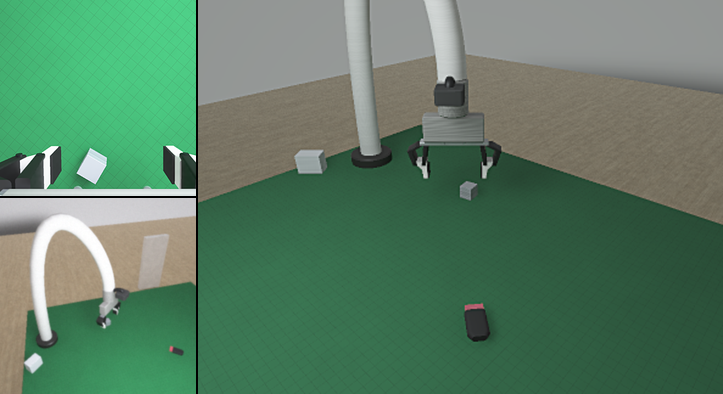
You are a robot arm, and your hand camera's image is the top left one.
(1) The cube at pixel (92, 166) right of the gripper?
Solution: Nope.
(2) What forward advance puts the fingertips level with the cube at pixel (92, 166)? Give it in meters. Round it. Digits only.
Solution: 0.03
